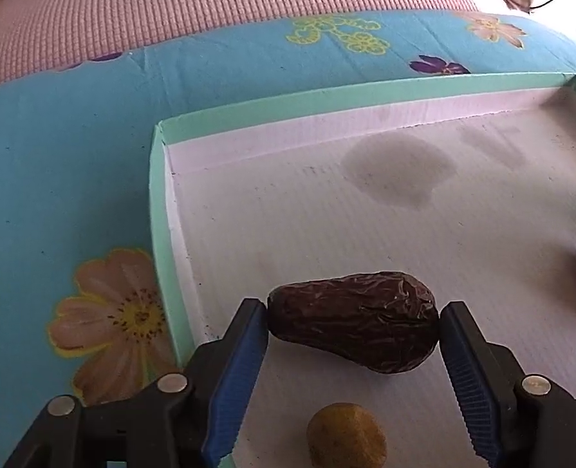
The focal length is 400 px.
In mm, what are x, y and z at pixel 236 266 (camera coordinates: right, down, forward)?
(-21, 13, 158)

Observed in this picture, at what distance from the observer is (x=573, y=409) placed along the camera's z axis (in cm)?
6.0

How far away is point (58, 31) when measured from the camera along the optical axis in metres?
0.288

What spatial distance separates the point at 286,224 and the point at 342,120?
0.212 feet

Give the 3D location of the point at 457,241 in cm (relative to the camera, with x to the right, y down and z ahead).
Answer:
(7.6, 0.4, 16.7)

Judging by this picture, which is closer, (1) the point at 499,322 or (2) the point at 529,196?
(1) the point at 499,322

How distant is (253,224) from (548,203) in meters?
0.158

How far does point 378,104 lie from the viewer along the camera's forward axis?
0.194m

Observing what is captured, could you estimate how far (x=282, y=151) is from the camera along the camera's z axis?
193 mm

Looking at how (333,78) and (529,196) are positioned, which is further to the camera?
(333,78)

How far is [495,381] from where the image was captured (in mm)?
76

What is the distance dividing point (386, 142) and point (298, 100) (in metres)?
0.055

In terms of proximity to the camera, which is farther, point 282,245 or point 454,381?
point 282,245

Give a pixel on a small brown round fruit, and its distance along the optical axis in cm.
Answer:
(346,442), 10.1 cm

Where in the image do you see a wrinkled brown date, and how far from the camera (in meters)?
[356, 329], 0.114 meters

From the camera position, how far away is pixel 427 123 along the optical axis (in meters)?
0.213

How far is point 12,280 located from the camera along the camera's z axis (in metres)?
0.151

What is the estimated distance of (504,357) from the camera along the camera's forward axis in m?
0.084

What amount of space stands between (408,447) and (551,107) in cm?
25.8
